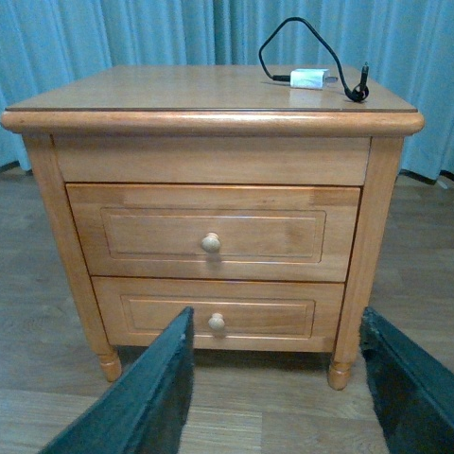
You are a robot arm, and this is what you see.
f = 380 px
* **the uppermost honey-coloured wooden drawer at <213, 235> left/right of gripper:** left
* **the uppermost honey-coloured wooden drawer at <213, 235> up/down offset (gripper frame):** 185 millimetres down
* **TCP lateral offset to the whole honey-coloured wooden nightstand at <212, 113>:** 40 millimetres left
